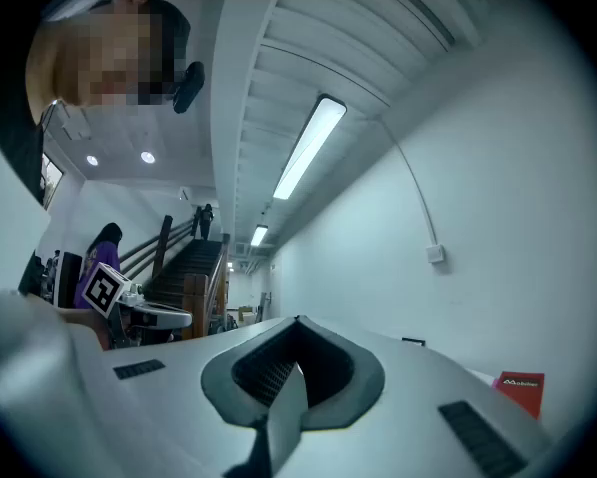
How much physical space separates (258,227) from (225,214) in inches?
23.81

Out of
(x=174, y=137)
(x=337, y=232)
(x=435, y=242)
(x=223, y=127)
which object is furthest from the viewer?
(x=174, y=137)

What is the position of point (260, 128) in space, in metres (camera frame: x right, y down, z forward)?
(-0.356, -1.055, 1.245)

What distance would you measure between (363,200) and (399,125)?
2.251 feet

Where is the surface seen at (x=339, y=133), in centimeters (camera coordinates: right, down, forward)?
(40.4, -104.0, 130.5)

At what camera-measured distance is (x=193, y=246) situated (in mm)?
3878

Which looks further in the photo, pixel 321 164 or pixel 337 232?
pixel 321 164

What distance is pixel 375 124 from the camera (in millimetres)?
1123

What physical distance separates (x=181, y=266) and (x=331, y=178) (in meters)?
3.565

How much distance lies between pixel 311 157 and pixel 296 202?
1339 mm

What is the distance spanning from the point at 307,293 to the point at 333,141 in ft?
6.286

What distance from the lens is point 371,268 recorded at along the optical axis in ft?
3.626

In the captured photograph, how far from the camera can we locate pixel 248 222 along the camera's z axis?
10.463ft

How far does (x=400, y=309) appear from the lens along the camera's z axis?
0.815 m

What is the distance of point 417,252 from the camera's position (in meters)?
0.778

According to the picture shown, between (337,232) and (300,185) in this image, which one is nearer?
(337,232)

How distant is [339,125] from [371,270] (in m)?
1.333

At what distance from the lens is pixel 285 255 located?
3.231 metres

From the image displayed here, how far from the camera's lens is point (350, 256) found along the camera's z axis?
1356mm

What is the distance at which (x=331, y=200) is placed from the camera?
5.804ft

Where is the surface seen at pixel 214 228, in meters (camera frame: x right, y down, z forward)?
(-2.481, -0.323, 4.141)

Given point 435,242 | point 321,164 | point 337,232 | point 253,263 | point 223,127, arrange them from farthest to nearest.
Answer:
point 253,263
point 321,164
point 337,232
point 223,127
point 435,242

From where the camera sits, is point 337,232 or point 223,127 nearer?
point 223,127
